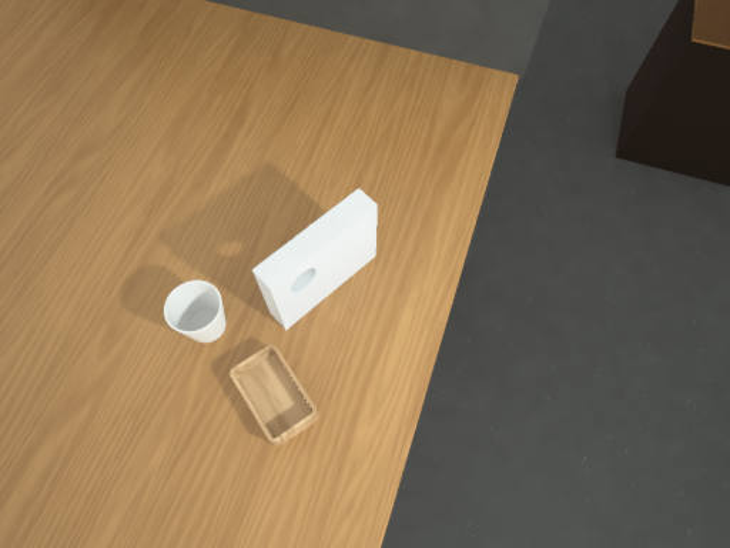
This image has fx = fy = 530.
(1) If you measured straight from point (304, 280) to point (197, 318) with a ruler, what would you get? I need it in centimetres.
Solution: 20.0 cm
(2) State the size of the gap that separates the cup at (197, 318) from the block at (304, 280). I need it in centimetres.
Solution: 6.0 cm
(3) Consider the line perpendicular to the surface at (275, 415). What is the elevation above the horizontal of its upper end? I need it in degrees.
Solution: 90 degrees
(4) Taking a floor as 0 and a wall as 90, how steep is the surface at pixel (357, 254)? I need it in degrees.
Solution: 90 degrees
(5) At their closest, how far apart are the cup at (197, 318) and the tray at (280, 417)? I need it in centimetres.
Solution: 6.3 cm
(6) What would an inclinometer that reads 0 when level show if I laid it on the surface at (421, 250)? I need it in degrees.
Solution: 0 degrees
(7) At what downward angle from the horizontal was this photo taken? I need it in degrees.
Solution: 64 degrees
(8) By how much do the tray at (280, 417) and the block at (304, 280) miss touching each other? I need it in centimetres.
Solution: 3.9 cm
